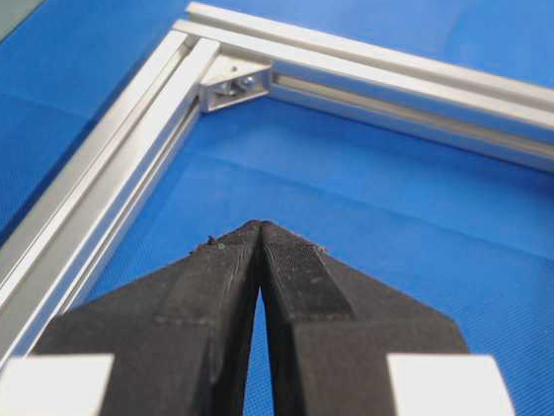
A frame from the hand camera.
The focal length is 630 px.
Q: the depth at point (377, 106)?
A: 32 centimeters
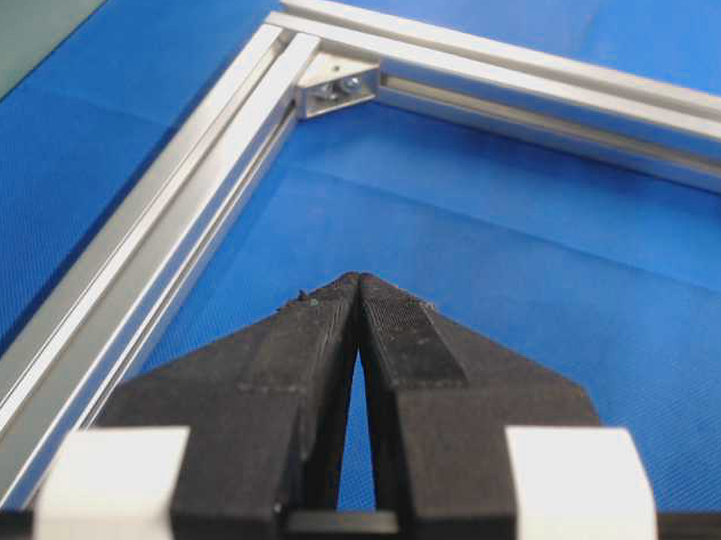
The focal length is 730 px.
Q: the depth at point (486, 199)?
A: 30 centimeters
